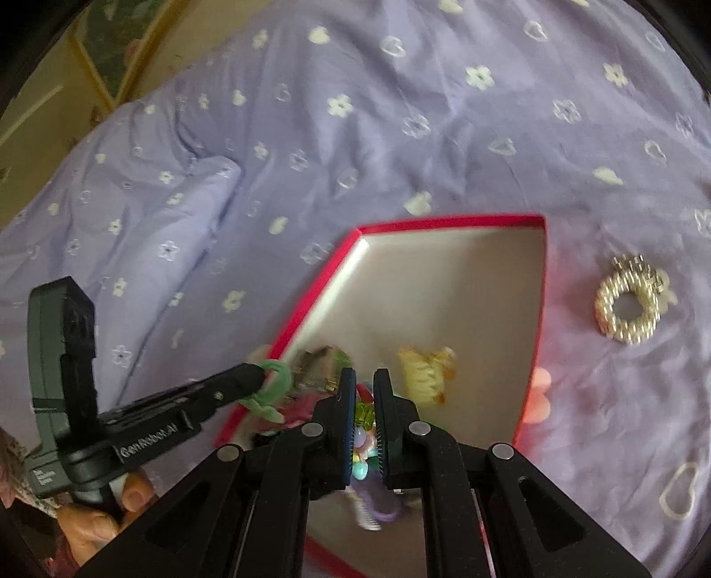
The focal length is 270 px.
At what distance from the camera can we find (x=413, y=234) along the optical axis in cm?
27.8

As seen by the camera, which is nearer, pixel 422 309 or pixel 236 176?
pixel 422 309

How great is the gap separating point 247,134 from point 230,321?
1.484 feet

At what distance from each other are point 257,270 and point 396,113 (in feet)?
1.088

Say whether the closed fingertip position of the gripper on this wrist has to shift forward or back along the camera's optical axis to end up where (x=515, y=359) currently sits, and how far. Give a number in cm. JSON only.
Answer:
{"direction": "forward", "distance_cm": 2.4}

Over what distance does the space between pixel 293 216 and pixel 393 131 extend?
0.712 feet

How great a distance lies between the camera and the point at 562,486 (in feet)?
0.296

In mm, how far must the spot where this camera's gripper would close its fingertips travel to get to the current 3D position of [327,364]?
78

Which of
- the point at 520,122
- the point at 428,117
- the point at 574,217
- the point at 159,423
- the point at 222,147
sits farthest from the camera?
the point at 222,147

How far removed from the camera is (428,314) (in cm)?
21.6

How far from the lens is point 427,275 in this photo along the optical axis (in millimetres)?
243

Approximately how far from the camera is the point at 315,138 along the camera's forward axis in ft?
1.399

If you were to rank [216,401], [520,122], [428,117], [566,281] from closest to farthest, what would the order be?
[216,401], [566,281], [520,122], [428,117]

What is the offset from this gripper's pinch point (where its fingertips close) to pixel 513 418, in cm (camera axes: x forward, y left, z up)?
(0.1, -8.6, -2.8)

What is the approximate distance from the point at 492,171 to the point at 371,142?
0.204 m

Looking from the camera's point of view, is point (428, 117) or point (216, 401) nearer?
point (216, 401)

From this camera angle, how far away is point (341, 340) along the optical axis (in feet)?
0.800

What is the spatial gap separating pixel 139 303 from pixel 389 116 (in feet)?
1.905

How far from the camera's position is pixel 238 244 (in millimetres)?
479

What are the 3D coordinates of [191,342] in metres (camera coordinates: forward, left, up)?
(0.355, 0.256, -0.056)

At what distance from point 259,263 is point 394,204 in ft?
0.712

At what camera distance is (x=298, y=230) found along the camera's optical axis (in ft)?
1.316

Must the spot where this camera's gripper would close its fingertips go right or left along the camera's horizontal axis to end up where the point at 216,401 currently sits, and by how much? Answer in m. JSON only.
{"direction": "left", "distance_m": 0.087}

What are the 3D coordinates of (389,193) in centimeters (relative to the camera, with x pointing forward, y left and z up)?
(35.5, -3.9, 15.4)

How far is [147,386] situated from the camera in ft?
1.124

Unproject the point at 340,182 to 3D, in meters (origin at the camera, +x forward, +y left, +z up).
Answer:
(0.410, 0.033, 0.198)

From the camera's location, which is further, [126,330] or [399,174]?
[126,330]
